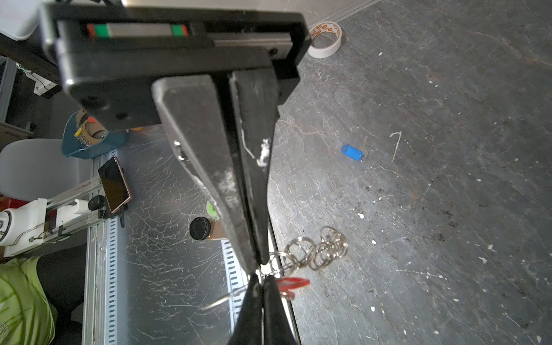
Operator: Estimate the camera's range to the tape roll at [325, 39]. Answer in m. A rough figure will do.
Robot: 0.53
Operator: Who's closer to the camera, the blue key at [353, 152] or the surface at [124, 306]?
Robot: blue key at [353, 152]
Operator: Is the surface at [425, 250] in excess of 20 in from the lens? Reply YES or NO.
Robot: NO.
